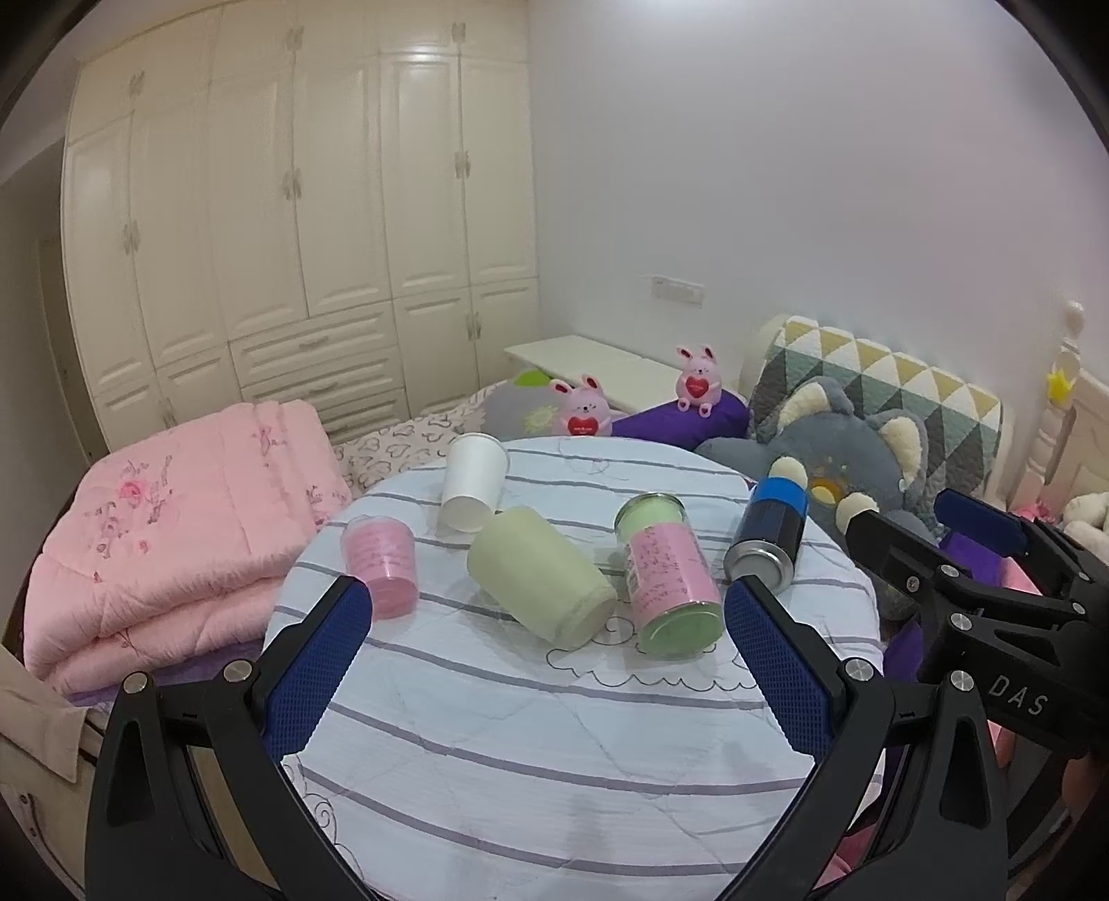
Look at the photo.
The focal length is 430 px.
### Which direction, right or left as seen by the camera, moves the grey plush toy horizontally farther from the pale green cup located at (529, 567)?
Right.

### Which way should the camera pan to push the grey plush toy out of the frame as quickly as possible: left or right?
Left.

### If something moved straight from the lens to each object at the same pace, which trip, to the grey plush toy or the pale green cup, would be quicker?
The pale green cup.

